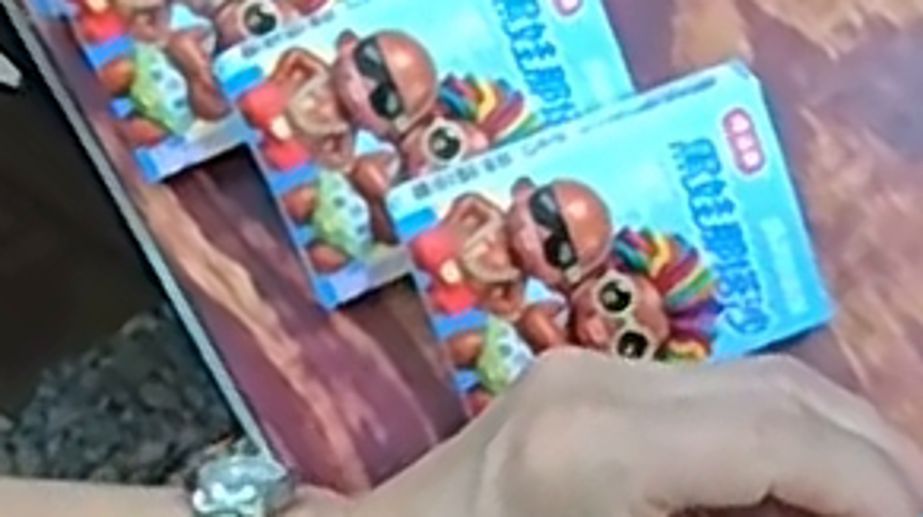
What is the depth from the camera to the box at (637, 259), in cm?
44.5
